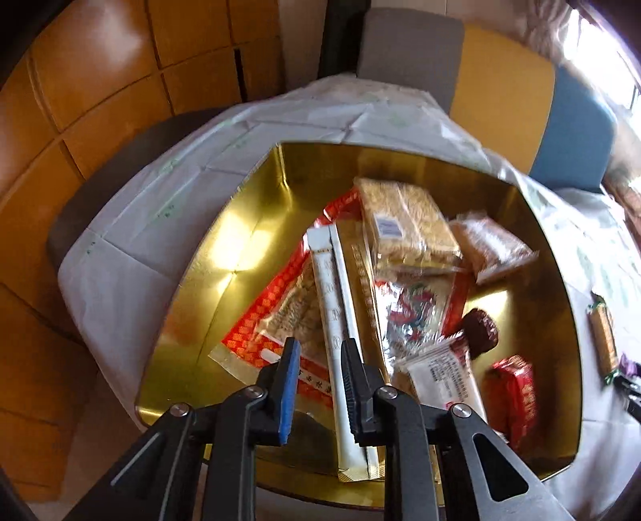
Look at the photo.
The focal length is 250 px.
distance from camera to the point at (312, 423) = 13 centimeters
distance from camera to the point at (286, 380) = 8 centimeters
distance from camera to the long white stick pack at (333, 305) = 15 centimeters
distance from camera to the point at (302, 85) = 103 centimeters
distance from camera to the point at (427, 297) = 17 centimeters
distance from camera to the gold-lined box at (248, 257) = 21 centimeters
